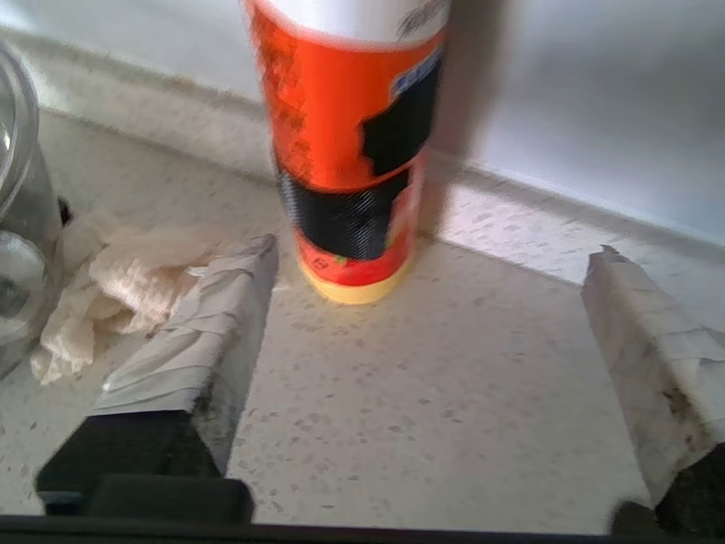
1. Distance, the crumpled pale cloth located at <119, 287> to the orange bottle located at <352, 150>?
0.129 metres
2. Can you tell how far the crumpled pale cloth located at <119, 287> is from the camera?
0.220 metres
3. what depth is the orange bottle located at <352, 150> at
0.157 metres
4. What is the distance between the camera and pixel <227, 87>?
0.254 metres
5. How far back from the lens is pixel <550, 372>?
0.203 metres
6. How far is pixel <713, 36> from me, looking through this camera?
0.148 metres
